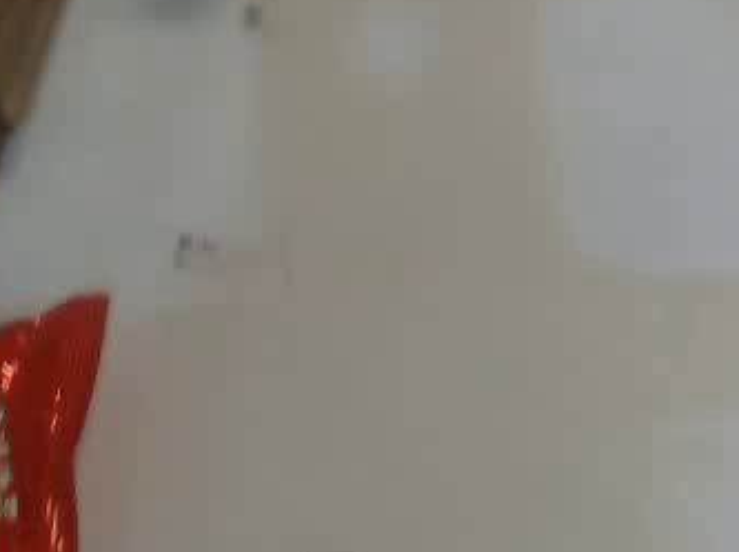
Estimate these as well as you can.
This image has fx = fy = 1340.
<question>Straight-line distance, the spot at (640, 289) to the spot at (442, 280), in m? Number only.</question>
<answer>0.050</answer>
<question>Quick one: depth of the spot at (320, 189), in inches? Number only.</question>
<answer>14.0</answer>
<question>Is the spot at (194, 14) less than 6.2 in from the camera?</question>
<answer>no</answer>
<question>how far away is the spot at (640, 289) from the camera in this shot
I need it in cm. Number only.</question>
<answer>33.9</answer>
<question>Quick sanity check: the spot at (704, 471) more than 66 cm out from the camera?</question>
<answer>no</answer>
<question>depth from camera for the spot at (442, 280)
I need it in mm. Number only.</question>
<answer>344</answer>
